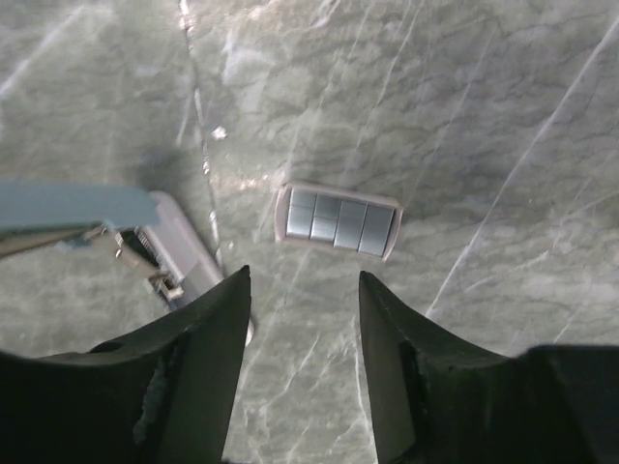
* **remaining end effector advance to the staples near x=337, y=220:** 4.5 cm
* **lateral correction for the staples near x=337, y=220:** right
